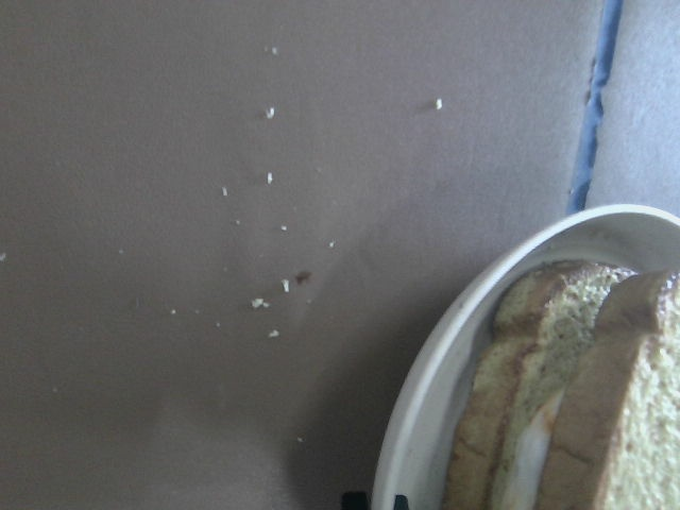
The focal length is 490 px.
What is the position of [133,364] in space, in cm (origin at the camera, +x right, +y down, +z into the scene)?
(-6.3, 3.3, 15.1)

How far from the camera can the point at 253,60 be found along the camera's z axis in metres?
0.15

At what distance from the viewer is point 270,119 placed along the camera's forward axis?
16.0 centimetres

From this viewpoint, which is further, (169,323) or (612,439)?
(169,323)

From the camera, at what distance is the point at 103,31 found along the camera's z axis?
0.14 metres

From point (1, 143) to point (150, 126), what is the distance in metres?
0.04

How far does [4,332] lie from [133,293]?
35 millimetres

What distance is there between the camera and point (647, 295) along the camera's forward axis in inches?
5.89

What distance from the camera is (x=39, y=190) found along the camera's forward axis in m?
0.14

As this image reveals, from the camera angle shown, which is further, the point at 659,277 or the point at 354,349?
the point at 354,349

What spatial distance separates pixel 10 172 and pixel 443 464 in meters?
0.16

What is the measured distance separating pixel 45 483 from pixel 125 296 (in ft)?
0.20

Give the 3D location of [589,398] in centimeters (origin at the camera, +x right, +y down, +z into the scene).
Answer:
(7.2, 4.1, 14.3)

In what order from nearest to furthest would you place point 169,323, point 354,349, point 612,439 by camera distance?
1. point 612,439
2. point 169,323
3. point 354,349

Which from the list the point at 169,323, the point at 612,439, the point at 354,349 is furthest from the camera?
the point at 354,349

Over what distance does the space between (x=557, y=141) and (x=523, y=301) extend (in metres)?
0.08

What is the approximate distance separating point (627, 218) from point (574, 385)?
0.07m

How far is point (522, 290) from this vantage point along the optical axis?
16.9 centimetres

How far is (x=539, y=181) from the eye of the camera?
206 mm

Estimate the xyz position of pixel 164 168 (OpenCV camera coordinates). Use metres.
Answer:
(-0.053, -0.027, 0.149)

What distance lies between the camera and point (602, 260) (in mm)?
196

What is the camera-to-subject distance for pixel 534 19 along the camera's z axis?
197 mm

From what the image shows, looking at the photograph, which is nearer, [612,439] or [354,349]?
[612,439]
